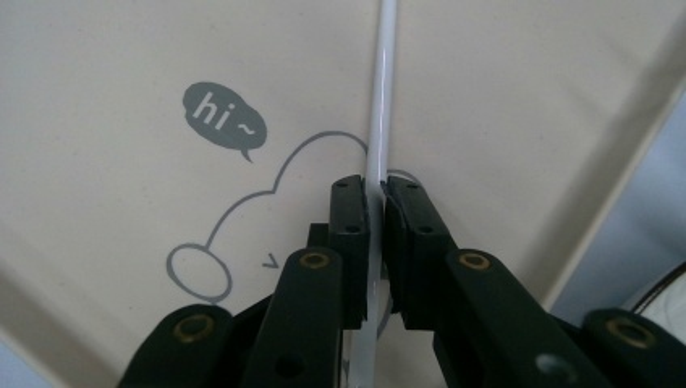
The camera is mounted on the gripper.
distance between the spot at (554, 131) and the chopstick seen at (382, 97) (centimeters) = 5.9
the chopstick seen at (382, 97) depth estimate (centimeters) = 11.8
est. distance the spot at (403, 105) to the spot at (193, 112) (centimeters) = 7.0
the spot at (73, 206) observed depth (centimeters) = 11.1
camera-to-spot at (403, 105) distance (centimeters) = 11.8
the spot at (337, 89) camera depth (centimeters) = 11.8
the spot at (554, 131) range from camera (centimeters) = 11.8
